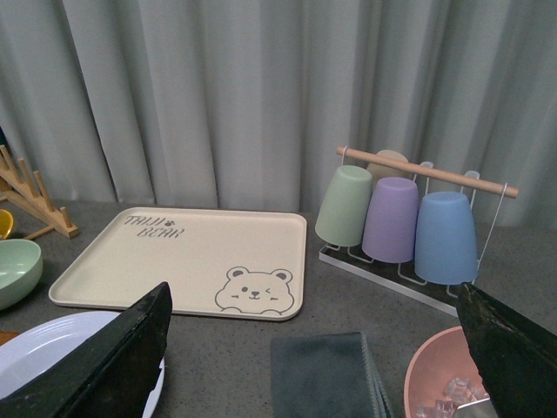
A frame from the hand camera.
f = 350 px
Prompt: In the wrist camera image, does the gripper need to move up or down to point straight at the pink bowl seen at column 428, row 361?
1: down
2: up
Response: 1

Prompt: Figure out whether the plate seen at column 37, row 348 lies left or right of the hand.
1: left
2: right
Response: 1

Prompt: What direction, left or right, puts the gripper in line with the pink bowl?
1: left
2: right
Response: 2

Prompt: What's the approach distance from the fingertips to the pink bowl?
1: 139 millimeters
2: 739 millimeters
3: 243 millimeters
4: 424 millimeters
Response: 1

